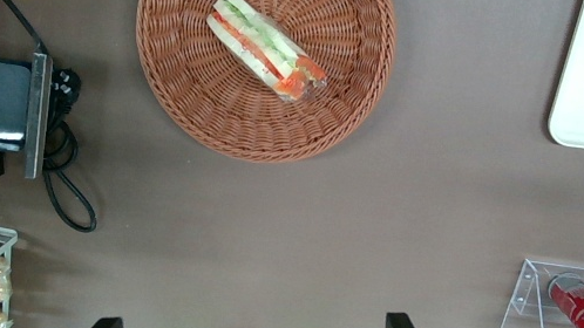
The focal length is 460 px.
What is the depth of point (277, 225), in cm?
64.3
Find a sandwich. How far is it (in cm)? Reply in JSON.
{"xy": [266, 48], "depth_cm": 46.5}
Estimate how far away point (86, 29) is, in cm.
56.1
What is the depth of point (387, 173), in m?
0.621
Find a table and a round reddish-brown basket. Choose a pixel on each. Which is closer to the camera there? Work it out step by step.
Table: at (327, 245), depth: about 65.3 cm
Round reddish-brown basket: at (327, 110), depth: about 56.8 cm
Comparison: 56.8 < 65.3
Closer: round reddish-brown basket
